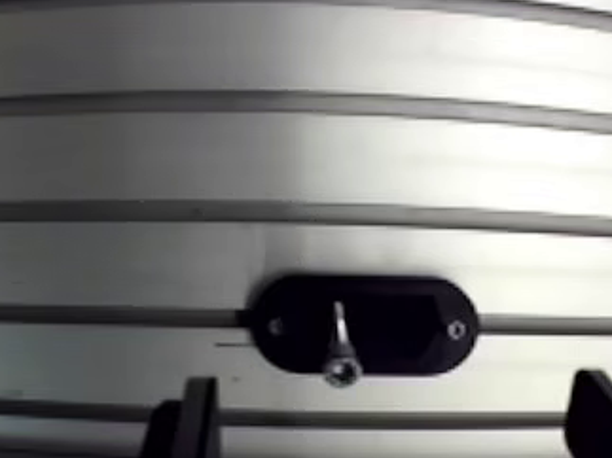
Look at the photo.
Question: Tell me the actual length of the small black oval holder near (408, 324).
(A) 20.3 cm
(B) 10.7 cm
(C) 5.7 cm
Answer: B

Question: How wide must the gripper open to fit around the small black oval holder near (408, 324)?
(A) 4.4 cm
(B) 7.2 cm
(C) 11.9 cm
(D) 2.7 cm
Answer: A

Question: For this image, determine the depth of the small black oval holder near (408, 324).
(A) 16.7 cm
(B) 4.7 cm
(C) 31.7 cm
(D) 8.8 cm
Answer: C

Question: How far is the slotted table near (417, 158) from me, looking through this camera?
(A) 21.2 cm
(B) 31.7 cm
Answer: B

